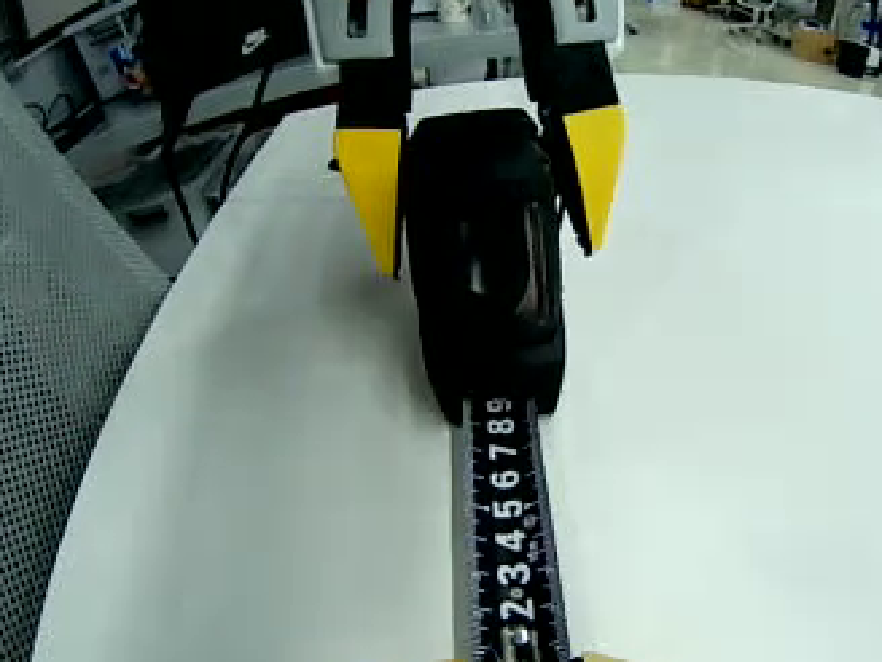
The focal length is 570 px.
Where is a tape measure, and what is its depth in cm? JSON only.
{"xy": [523, 655], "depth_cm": 12.2}
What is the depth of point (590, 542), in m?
0.157
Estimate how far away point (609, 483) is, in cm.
17.1
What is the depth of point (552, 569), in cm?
13.8
